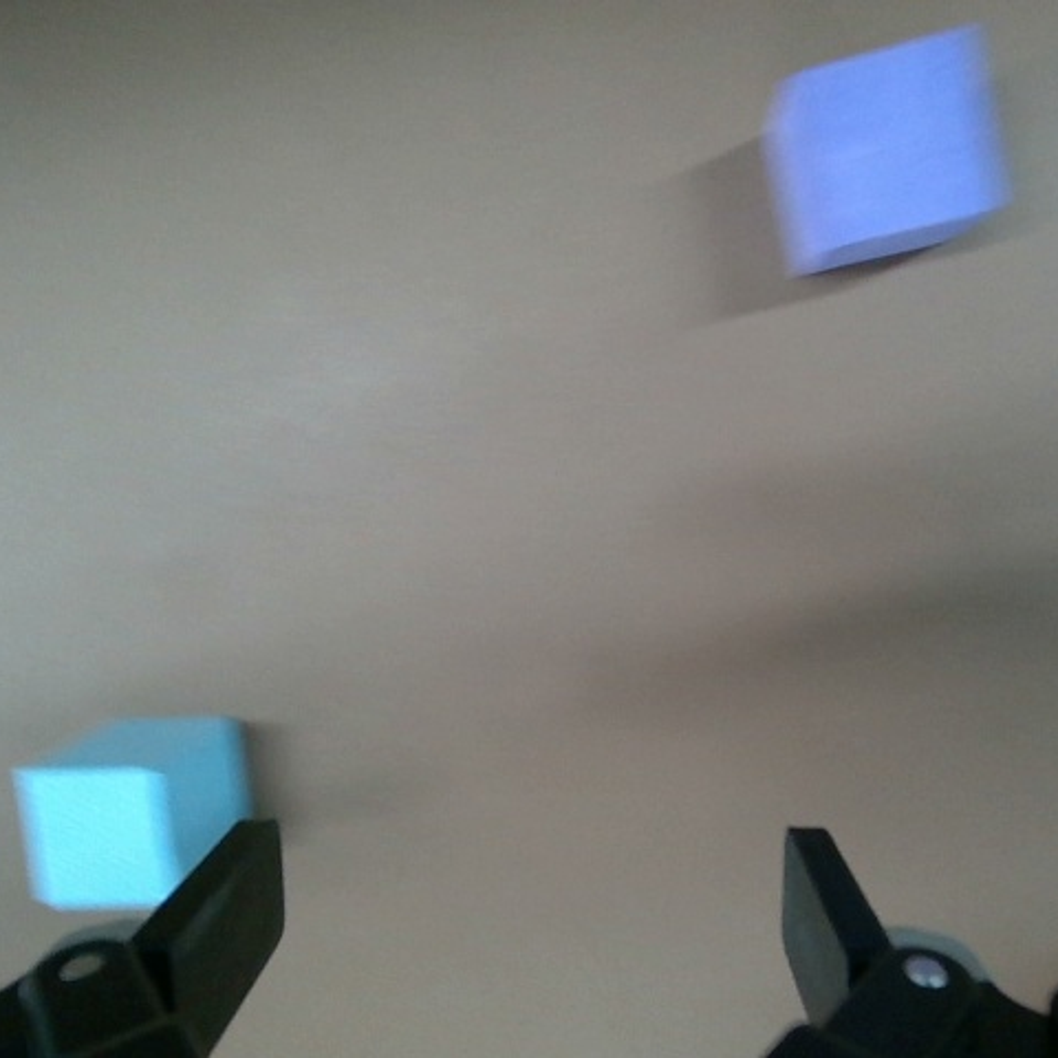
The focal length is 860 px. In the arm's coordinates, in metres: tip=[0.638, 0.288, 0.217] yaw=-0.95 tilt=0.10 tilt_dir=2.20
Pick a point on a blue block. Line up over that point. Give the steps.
Blue block: at (128, 805)
Going straight down, the gripper lands at: (618, 607)
Gap right in the picture ~ -0.200 m
Gap up in the picture ~ -0.071 m
Picture right, in the arm's axes = (cos(yaw), sin(yaw)) = (cos(-0.95), sin(-0.95)) = (0.582, -0.813)
Picture up, in the arm's axes = (-sin(yaw), cos(yaw)) = (0.813, 0.582)
Move = gap right * picture right + gap up * picture up = -0.200 * (0.582, -0.813) + (-0.071) * (0.813, 0.582) = (-0.174, 0.121) m
Target = tip + move = (0.638, 0.288) + (-0.174, 0.121) = (0.464, 0.409) m
Distance to move = sqrt((-0.174)**2 + 0.121**2) = 0.212 m
Lined up to begin with (within 0.02 m)? 0.212 >= 0.02, so no
